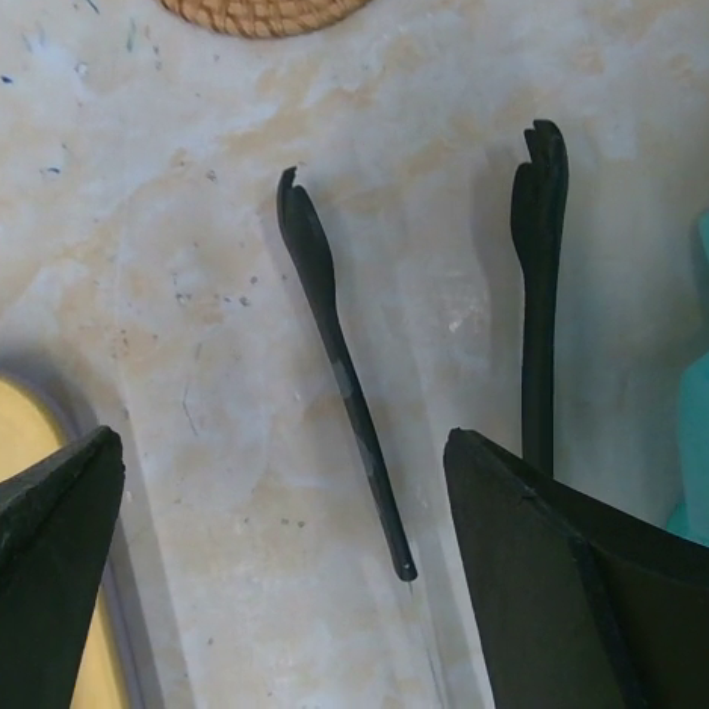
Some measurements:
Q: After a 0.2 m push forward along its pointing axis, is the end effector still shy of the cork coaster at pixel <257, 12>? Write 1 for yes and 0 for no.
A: 0
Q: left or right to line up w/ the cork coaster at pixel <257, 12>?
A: Left.
